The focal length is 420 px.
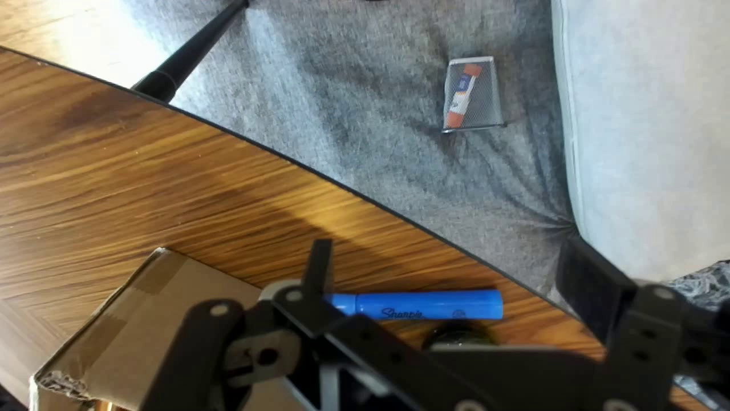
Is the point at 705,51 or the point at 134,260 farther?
the point at 705,51

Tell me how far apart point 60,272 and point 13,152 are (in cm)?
9.2

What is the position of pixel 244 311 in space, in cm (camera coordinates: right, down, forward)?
(-3.3, 2.8, 11.1)

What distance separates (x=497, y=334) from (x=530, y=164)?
0.49 m

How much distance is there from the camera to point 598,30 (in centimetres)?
47.9

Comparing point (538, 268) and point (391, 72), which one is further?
point (538, 268)

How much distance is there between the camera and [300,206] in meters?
0.26

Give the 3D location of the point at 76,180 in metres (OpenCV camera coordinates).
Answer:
(-0.182, -0.017, 0.261)

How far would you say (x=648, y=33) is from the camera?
456 mm

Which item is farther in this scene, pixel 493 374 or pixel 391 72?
pixel 391 72

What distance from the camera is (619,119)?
51.1 cm

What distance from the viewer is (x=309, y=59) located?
682mm

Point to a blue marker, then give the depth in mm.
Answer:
(439, 305), 263 mm

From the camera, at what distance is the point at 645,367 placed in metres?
0.08

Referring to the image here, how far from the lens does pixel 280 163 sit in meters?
0.24

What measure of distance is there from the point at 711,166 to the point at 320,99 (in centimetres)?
55.1

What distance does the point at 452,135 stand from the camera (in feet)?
2.35

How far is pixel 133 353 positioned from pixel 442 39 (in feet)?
1.98
